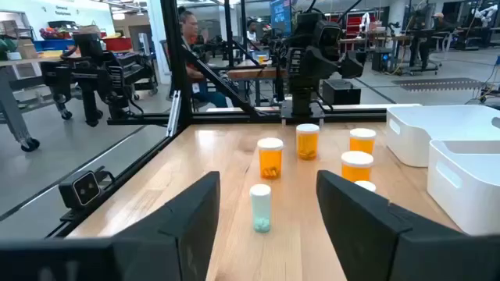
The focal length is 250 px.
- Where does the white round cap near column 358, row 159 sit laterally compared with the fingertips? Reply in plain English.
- For the fingers to line up with the white round cap near column 358, row 159, the hand should shift 153 millimetres to the right.
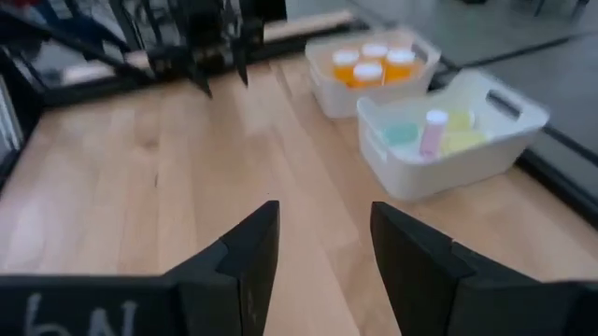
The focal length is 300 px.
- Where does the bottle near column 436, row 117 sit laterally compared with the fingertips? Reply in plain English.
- For the fingers to line up with the bottle near column 436, row 117, the hand should shift 166 millimetres to the right.
